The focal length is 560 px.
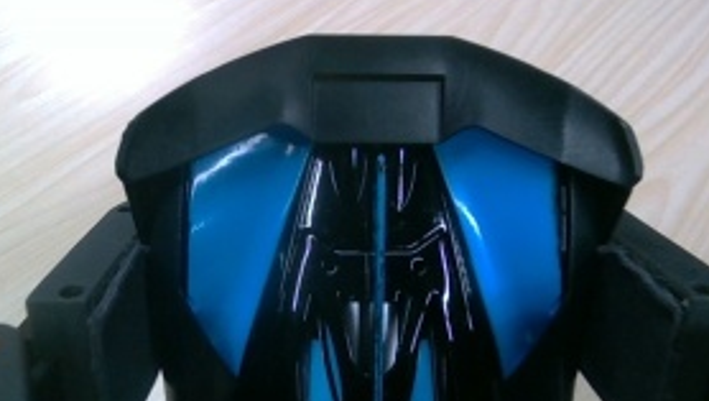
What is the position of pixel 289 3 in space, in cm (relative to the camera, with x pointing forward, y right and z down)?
(32.0, -3.9, -11.5)

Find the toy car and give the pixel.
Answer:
(378, 269)

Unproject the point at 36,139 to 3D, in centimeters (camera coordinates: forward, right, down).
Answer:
(25.4, -15.3, -3.0)

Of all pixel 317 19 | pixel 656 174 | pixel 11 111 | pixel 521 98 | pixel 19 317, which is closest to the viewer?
pixel 521 98

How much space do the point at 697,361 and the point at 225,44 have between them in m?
0.278

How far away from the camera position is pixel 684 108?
1.054ft

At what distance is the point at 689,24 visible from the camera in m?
0.357

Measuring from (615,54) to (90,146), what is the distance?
0.296 m

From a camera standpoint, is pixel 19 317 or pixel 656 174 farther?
pixel 656 174

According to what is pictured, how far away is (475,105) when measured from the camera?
2.93 inches

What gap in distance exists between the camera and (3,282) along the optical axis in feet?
0.720

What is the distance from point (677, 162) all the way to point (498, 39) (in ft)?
0.376

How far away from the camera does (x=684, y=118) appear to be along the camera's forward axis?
1.042ft

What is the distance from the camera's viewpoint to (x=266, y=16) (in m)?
0.312

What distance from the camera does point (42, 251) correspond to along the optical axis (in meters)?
0.228

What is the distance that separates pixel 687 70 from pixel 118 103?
32.0 centimetres

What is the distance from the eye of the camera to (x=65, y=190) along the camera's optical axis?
0.797 ft

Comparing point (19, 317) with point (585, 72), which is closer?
point (19, 317)
